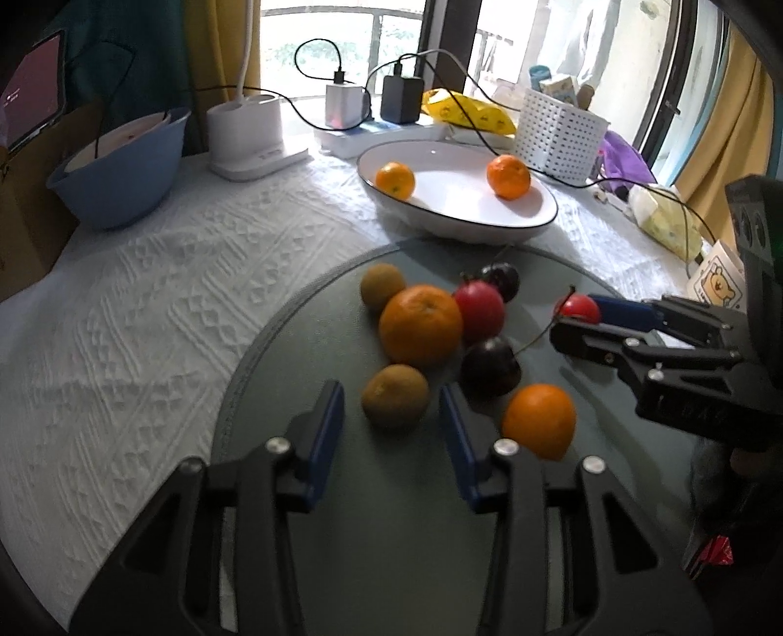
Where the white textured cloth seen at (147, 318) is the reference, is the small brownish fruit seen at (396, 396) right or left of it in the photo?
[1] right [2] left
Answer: [1]
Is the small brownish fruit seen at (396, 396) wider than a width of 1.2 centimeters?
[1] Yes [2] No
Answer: [1]
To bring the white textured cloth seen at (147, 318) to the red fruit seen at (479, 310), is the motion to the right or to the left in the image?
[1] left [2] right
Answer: [2]
